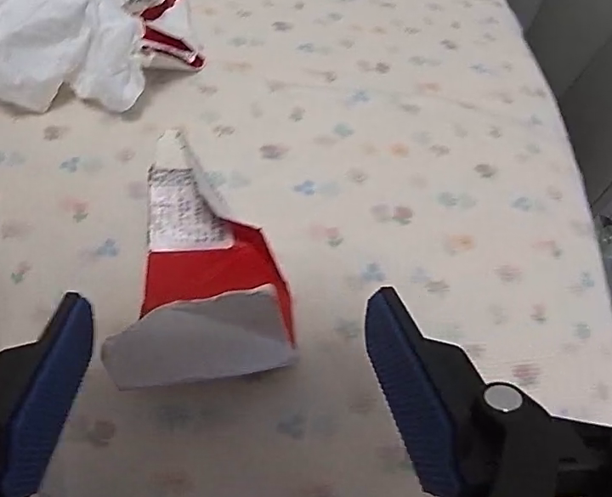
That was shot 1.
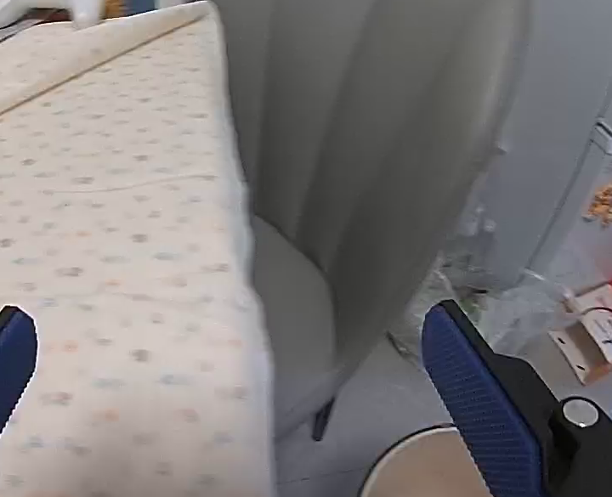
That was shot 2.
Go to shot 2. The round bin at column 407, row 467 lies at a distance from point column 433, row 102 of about 456 mm.
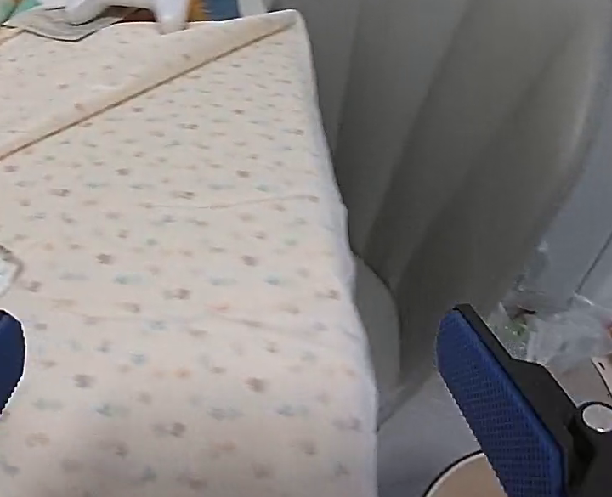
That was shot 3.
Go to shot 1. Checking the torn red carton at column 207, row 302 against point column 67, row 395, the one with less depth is point column 67, row 395.
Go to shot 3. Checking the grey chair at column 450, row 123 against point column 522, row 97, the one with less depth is point column 522, row 97.
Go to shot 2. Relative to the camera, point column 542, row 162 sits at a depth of 1038 mm.
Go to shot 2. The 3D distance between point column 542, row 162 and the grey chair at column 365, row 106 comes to 618 mm.
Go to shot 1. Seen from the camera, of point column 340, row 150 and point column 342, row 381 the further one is point column 340, row 150.
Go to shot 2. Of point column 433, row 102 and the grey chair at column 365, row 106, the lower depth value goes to point column 433, row 102.
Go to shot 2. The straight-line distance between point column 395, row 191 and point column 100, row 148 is 311 mm.
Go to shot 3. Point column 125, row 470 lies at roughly 220 mm from the camera.
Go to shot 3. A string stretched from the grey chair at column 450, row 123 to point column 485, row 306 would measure 219 mm.
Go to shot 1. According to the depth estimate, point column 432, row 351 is 96 mm from the camera.
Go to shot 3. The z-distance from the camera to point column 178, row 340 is 277 mm.
